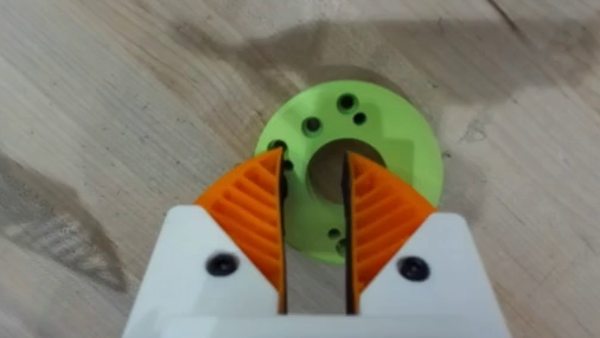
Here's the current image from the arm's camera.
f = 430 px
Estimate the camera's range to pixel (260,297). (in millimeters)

Pixel (260,297) sits about 124 millimeters away.

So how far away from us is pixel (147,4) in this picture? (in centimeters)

Approximately 20.7 centimeters.

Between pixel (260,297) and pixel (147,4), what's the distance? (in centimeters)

15.5 centimeters or so.

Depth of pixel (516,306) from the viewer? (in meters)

About 0.237 meters.

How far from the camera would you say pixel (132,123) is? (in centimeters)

The depth is 22.0 centimeters.

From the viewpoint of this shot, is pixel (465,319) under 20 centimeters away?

yes

